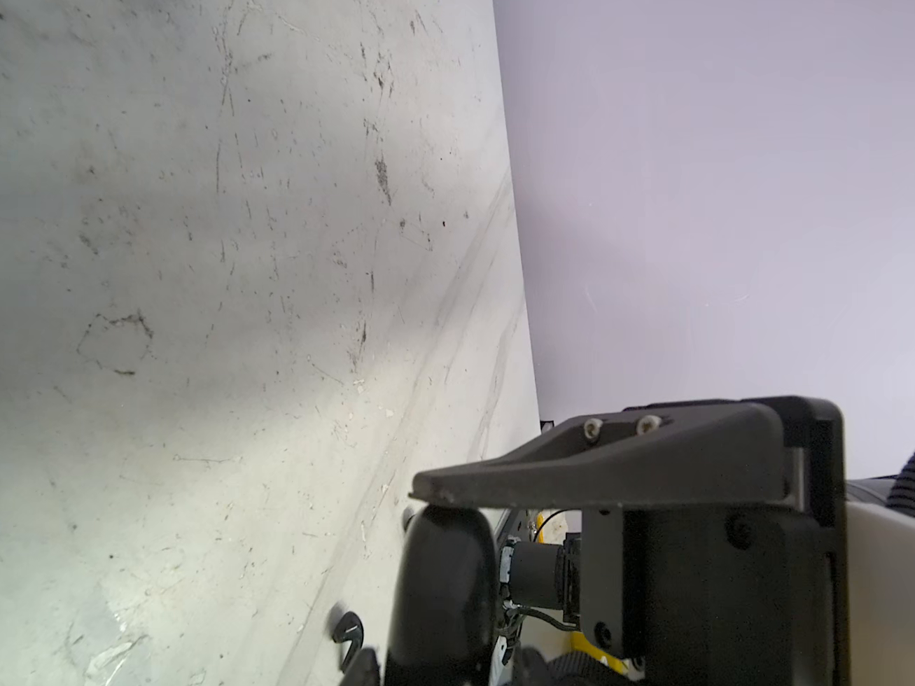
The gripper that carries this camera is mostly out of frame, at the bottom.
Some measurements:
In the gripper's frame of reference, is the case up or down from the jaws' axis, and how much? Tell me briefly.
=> Just 16 millimetres up.
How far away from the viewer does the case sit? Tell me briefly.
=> Roughly 89 millimetres.
